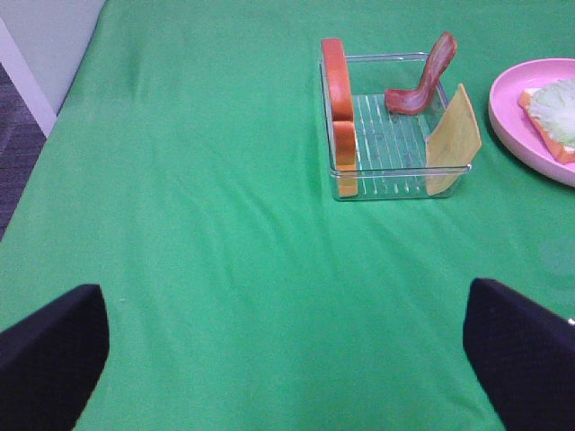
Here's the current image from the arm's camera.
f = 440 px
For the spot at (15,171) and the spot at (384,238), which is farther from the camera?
the spot at (15,171)
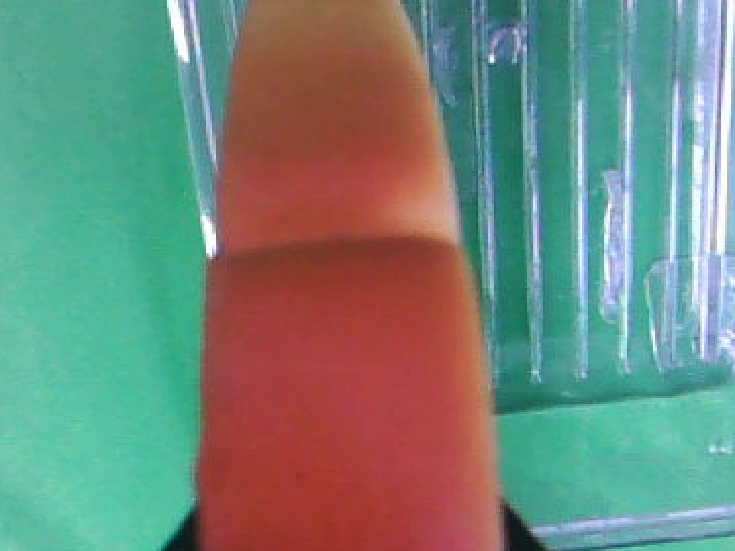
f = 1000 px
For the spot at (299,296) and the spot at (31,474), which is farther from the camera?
the spot at (31,474)
